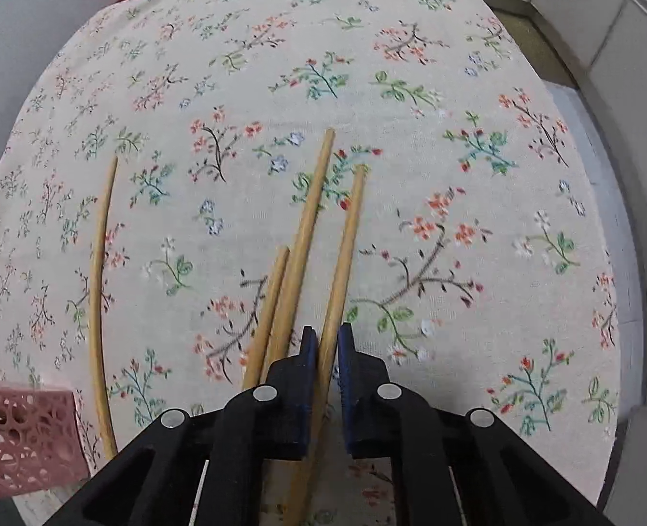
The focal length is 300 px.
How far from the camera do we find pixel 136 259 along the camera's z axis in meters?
0.152

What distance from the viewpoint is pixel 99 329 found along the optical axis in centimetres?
14.5

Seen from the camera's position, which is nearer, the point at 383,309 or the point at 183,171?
the point at 383,309

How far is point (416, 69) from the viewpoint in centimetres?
15.6

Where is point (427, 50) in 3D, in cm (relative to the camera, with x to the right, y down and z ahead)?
(7.1, -14.7, 15.8)

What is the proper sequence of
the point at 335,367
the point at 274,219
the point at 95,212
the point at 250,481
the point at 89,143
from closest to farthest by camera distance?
the point at 250,481 → the point at 335,367 → the point at 274,219 → the point at 95,212 → the point at 89,143

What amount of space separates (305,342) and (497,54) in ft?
0.760

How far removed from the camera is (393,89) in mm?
153

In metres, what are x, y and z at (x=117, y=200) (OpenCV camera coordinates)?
(-0.142, -0.043, 0.166)

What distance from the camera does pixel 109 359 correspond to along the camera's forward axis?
0.457ft

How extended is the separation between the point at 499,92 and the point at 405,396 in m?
0.185

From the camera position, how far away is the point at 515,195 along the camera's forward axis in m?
0.126

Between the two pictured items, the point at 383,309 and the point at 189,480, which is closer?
the point at 189,480

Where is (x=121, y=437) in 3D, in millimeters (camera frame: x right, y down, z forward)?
(-122, 105, 125)

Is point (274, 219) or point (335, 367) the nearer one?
point (335, 367)

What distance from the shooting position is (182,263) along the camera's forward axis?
14.6cm

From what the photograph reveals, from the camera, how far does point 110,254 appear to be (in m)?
0.156

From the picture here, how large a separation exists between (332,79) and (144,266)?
0.525 ft

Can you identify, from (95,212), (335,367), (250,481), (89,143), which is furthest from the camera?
(89,143)

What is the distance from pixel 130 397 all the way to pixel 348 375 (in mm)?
133

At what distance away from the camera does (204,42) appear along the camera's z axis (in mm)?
195

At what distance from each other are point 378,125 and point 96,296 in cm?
19.8

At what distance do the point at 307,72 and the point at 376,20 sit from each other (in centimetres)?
8.4
